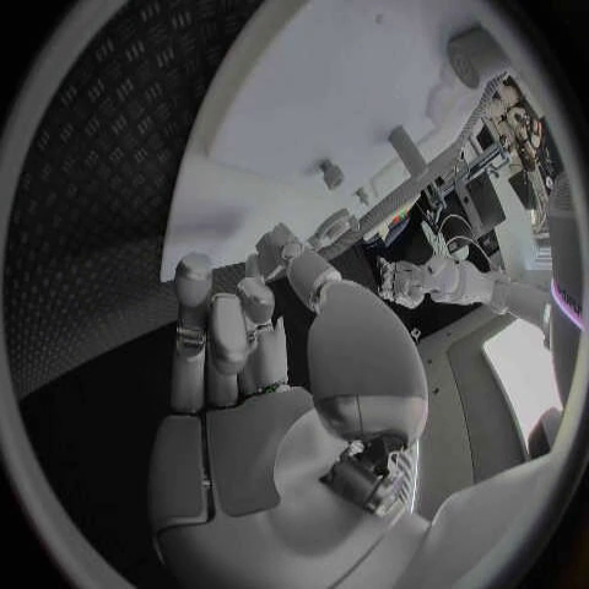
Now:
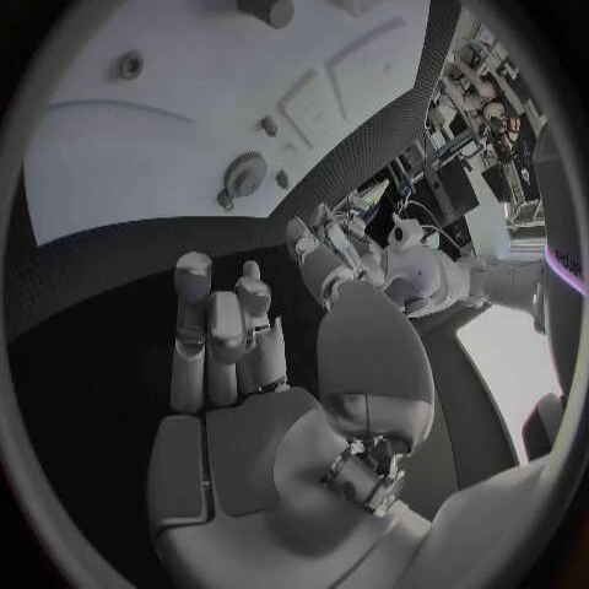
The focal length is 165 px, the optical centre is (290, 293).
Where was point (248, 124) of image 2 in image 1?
[349, 192]
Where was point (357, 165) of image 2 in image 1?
[402, 196]
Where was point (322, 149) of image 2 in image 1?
[383, 195]
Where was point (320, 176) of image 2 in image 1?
[375, 210]
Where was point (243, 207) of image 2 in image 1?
hidden
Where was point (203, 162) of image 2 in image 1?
[313, 218]
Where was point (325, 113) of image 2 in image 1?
[395, 177]
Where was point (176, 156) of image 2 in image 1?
[301, 215]
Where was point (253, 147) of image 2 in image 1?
[345, 205]
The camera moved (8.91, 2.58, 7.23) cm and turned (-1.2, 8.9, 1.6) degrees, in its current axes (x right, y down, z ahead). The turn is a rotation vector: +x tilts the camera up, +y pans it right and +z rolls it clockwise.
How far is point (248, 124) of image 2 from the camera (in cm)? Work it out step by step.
In image 1: (349, 192)
Lens distortion: too large to triangulate
Depth by eye ≈ 13.4 cm
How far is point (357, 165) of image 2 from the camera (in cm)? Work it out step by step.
In image 1: (402, 196)
Lens distortion: too large to triangulate
Depth by eye ≈ 38.9 cm
